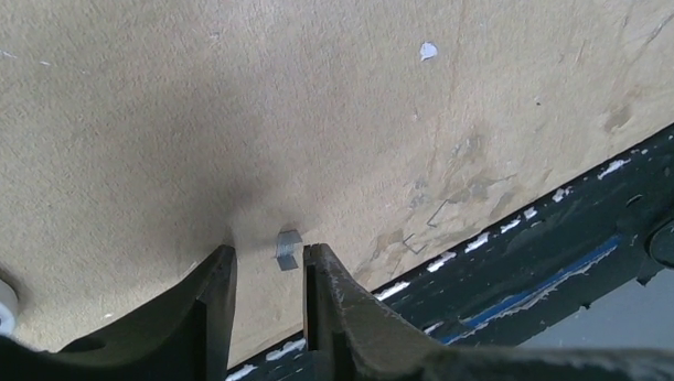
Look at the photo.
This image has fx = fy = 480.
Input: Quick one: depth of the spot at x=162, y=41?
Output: approx. 10.0 cm
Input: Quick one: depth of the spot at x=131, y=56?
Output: approx. 9.9 cm
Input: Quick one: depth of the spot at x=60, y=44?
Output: approx. 9.1 cm
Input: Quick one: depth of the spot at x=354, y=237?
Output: approx. 17.2 cm
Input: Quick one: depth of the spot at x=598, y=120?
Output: approx. 19.2 cm
